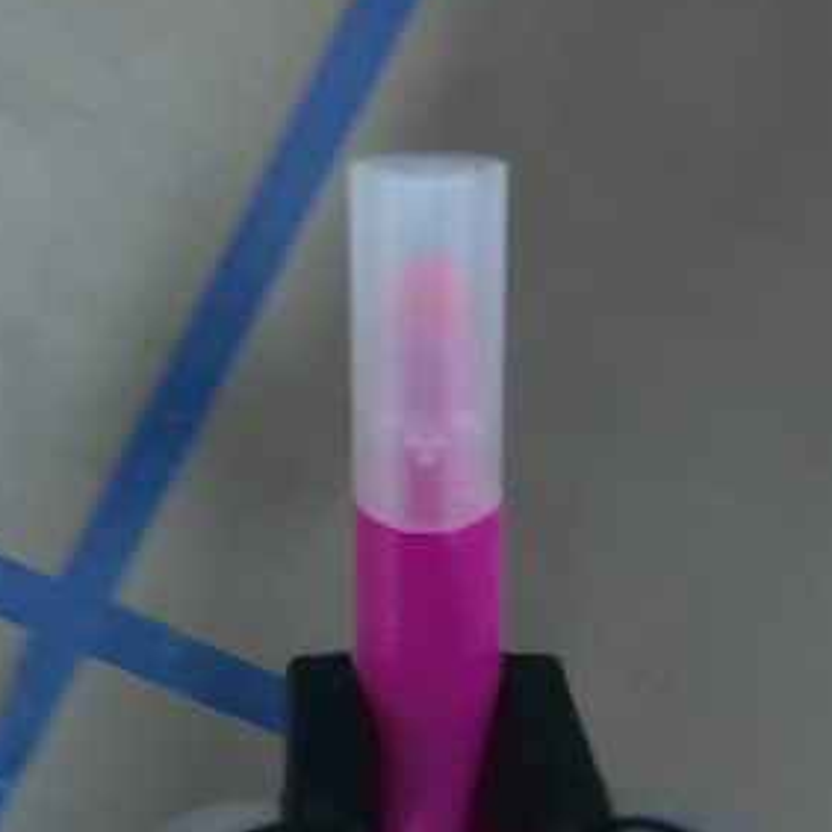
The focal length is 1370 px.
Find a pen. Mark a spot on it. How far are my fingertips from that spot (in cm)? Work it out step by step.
Where the fingertips would meet: at (423, 741), depth ≈ 16.0 cm
Pen: at (423, 213), depth ≈ 14.0 cm
Forward = object depth − fingertip depth = 14.0 − 16.0 = -2.0 cm
Right of the fingertips ≈ -0.2 cm
Down from the fingertips ≈ -6.1 cm
Distance = √(forward² + right² + down²) = √((-2.0)² + (-0.2)² + (-6.1)²) = 6.4 cm
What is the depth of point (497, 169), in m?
0.145
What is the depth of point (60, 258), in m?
0.220
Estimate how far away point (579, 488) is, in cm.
23.5
